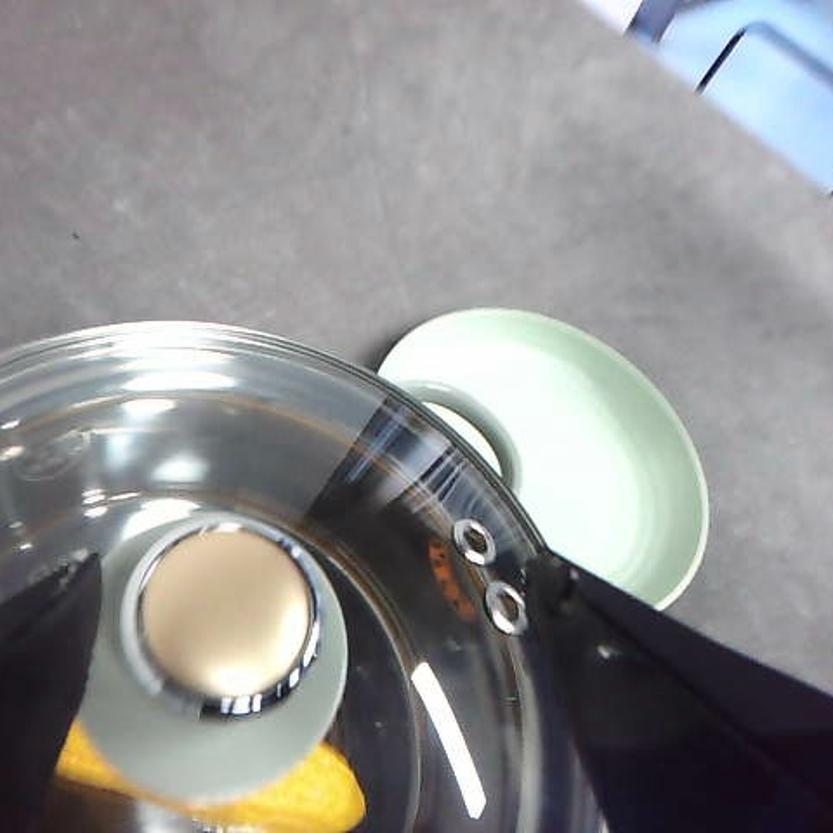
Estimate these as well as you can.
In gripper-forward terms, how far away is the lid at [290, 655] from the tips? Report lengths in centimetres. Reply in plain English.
For the fingertips to be even with the lid at [290, 655], the arm must advance 3.5 cm.
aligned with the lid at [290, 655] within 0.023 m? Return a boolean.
false
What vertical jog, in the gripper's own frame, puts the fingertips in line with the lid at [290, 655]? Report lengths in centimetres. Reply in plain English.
The up/down move of the end effector in its own frame that lines it up with the lid at [290, 655] is 4.2 cm down.
